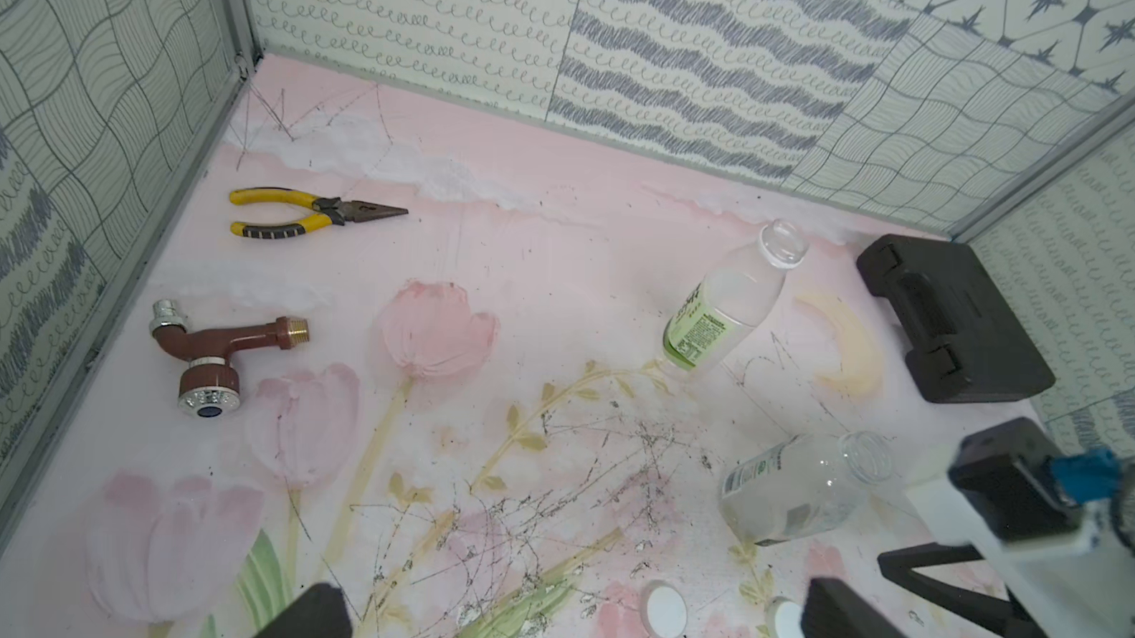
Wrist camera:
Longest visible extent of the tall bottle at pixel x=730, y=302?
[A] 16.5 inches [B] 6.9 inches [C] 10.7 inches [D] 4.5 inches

[B]

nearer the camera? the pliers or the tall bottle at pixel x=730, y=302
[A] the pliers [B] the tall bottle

[B]

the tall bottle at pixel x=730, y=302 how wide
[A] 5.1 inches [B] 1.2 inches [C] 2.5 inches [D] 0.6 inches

[C]

